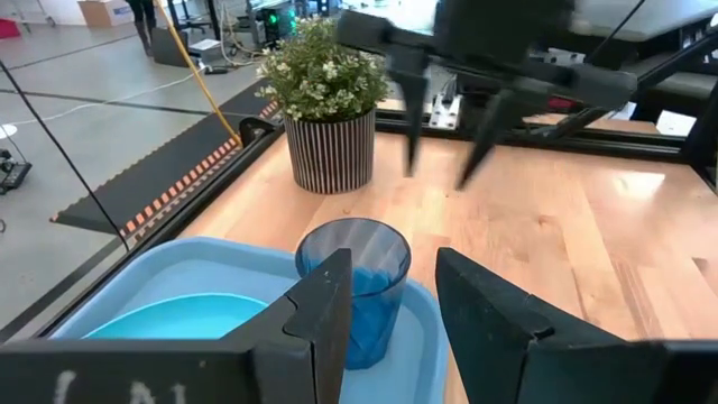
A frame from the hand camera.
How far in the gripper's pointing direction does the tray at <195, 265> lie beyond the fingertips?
29.2 cm

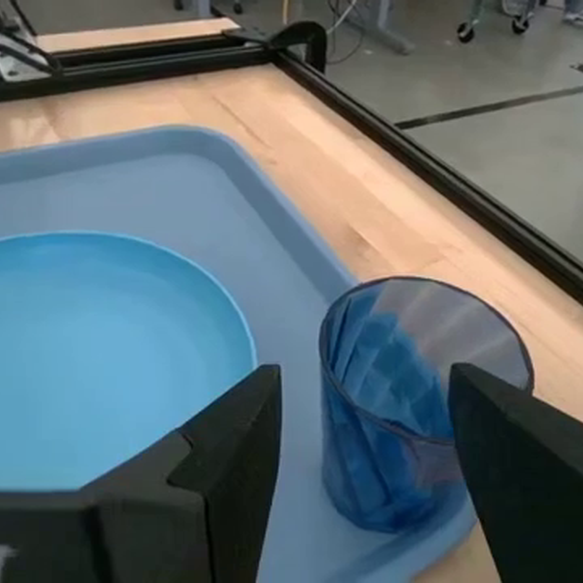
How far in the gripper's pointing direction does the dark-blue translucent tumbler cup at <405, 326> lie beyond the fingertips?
14.3 cm

